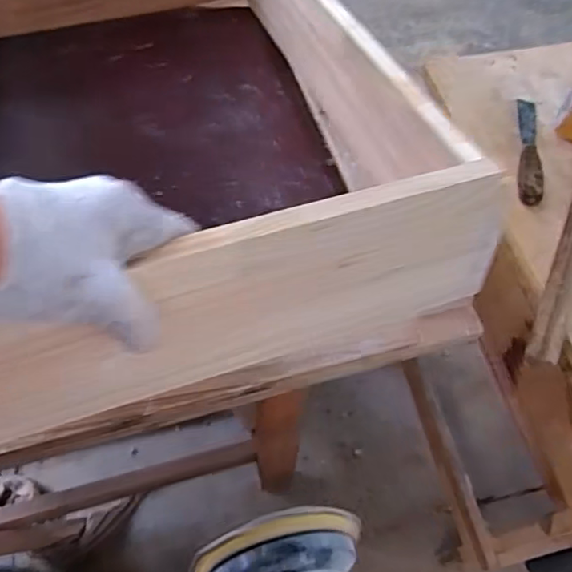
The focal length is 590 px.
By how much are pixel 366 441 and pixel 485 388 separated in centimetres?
30.2

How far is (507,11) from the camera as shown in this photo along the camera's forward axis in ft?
6.62

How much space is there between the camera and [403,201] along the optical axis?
1.101 ft

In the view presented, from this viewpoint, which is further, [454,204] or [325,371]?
[325,371]

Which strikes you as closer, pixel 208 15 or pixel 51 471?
pixel 208 15

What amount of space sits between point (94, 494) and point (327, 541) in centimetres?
76.1

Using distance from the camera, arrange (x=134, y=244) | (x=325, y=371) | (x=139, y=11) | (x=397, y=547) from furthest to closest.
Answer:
1. (x=397, y=547)
2. (x=139, y=11)
3. (x=325, y=371)
4. (x=134, y=244)

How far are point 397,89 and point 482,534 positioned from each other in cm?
67.7

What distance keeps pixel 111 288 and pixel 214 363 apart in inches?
5.00

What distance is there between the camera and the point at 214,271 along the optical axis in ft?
1.05

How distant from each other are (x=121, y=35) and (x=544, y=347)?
1.938 ft

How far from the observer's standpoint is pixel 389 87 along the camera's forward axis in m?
0.47

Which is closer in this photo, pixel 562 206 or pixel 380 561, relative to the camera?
pixel 562 206

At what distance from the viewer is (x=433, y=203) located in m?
0.35

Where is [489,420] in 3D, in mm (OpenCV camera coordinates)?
(422, 279, 1219)

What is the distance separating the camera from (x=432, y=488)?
1.17 m

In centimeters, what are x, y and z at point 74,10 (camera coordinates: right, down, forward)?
(-25.0, -32.6, 69.7)

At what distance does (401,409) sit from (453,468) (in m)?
0.30

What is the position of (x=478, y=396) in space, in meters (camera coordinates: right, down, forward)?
(0.423, 0.242, 1.292)

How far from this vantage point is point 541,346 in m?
0.54

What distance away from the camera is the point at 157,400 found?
1.492ft

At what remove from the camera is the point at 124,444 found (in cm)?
120.0

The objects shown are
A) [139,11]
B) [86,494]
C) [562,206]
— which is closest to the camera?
[562,206]
